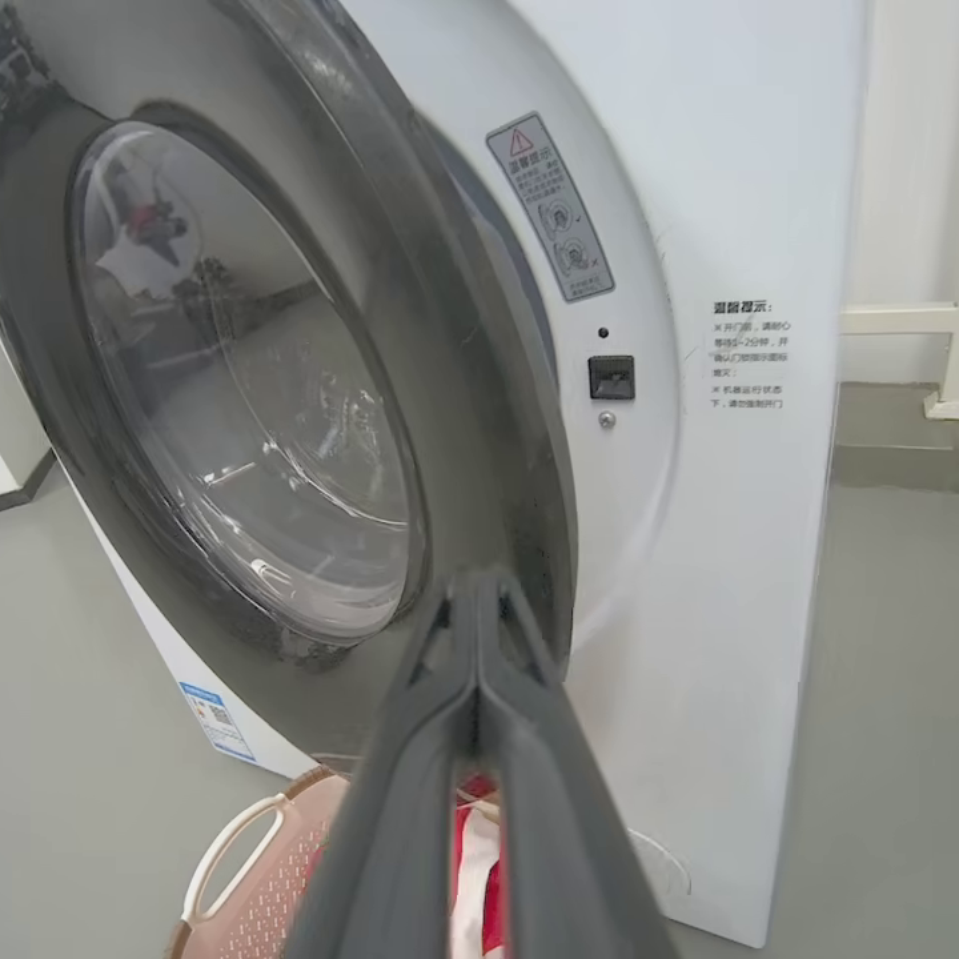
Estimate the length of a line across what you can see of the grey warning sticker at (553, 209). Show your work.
Real span ≈ 8.5 cm
Opposite edges: (511, 125), (596, 295)
Span in the image = √((596 − 511)² + (295 − 125)²) = 190 px
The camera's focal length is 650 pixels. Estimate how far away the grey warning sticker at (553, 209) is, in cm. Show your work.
Depth = focal length × real span / span in the image = 650 × 8.5 / 190 = 29.1 cm
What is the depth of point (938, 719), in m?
0.685
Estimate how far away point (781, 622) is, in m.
0.341
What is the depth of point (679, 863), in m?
0.490
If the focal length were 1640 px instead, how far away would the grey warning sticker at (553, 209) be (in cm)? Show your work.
Depth = focal length × real span / span in the image = 1640 × 8.5 / 190 = 73.4 cm
